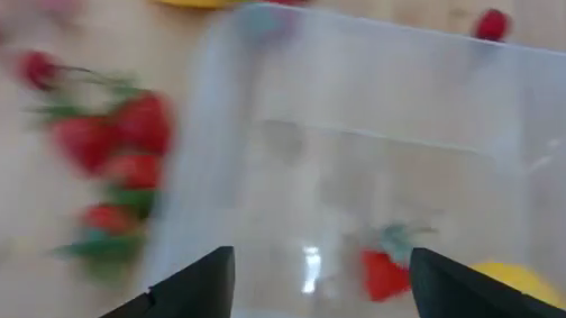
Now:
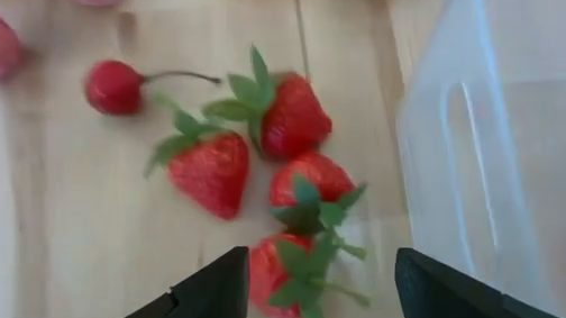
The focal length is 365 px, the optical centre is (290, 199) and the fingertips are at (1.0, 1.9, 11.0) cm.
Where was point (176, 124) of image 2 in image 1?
[69, 101]
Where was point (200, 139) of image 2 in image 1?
[77, 115]
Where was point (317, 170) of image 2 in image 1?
[136, 167]
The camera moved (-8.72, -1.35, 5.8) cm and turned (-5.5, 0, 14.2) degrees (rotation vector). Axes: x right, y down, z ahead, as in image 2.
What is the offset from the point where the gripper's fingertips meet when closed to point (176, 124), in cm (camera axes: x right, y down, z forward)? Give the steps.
In image 1: (69, 101)
Lens distortion: small
Without the rotation = (69, 101) rotated by (5.5, 0, -14.2) degrees = (42, 122)
Disparity in x = 42 − 176 = -134 px
Pixels from centre = 42 − 290 = -248 px
Depth = (focal length × move right − pixels from centre × move ahead) / disparity = (365 × (-8.72) − (-248) × 5.8) / (-134) = (-3182.8 − (-1438.4)) / (-134) = -1744.4 / (-134) = 13.0 cm
Right of the camera = (x − centre x) × depth / focal length = (176 − 290) × 13.0 / 365 = -4.1 cm
Down from the camera = (y − centre y) × depth / focal length = (124 − 199) × 13.0 / 365 = -2.7 cm
Offset = (right, down, depth) − fingertips = (-4.1, -2.7, 13.0) − (1.0, 1.9, 11.0) = (-5.1, -4.6, 2.0) cm
Between the fingers? no
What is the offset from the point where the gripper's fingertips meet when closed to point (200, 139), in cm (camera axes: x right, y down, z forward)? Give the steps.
In image 1: (77, 115)
Lens distortion: small
Without the rotation = (77, 115) rotated by (5.5, 0, -14.2) degrees = (54, 134)
Disparity in x = 54 − 200 = -146 px
Pixels from centre = 54 − 290 = -236 px
Depth = (focal length × move right − pixels from centre × move ahead) / disparity = (365 × (-8.72) − (-236) × 5.8) / (-146) = (-3182.8 − (-1368.8)) / (-146) = -1814 / (-146) = 12.4 cm
Right of the camera = (x − centre x) × depth / focal length = (200 − 290) × 12.4 / 365 = -3.1 cm
Down from the camera = (y − centre y) × depth / focal length = (139 − 199) × 12.4 / 365 = -2.0 cm
Offset = (right, down, depth) − fingertips = (-3.1, -2.0, 12.4) − (1.0, 1.9, 11.0) = (-4.1, -3.9, 1.4) cm
Between the fingers? no
